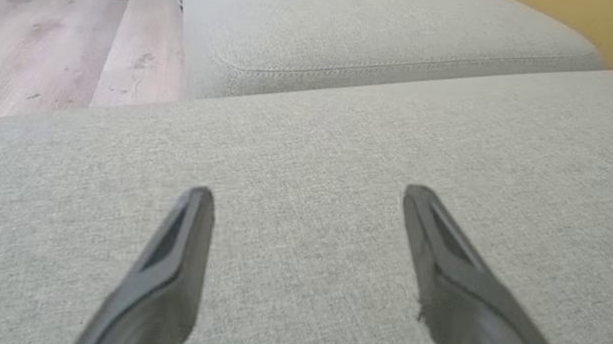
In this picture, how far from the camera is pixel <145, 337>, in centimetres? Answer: Roughly 7.4 centimetres from the viewpoint.
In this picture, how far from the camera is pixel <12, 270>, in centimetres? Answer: Roughly 20.0 centimetres from the viewpoint.
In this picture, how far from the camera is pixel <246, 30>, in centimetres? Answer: Roughly 61.8 centimetres from the viewpoint.
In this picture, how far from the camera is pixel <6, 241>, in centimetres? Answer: Roughly 21.6 centimetres from the viewpoint.
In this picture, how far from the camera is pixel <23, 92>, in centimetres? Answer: Roughly 128.8 centimetres from the viewpoint.
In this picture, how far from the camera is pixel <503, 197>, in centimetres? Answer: Roughly 25.0 centimetres from the viewpoint.
